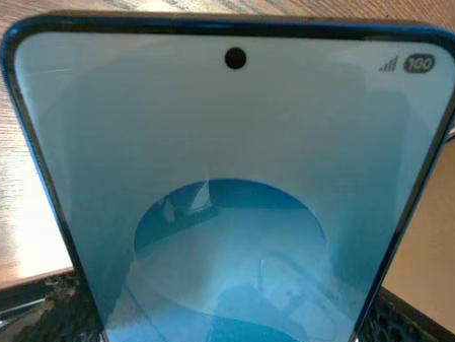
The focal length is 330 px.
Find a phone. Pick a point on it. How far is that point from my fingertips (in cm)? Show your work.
Where the fingertips would meet: at (231, 299), depth ≈ 9.5 cm
Phone: at (235, 135), depth ≈ 5.8 cm
Ahead = object depth - fingertip depth = 5.8 - 9.5 = -3.7 cm
Right of the fingertips ≈ 0.1 cm
Down from the fingertips ≈ -4.2 cm
Total distance = √(ahead² + right² + down²) = √((-3.7)² + 0.1² + (-4.2)²) = 5.6 cm
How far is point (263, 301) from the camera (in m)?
0.08
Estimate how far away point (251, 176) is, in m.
0.06
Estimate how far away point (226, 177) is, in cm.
6.3
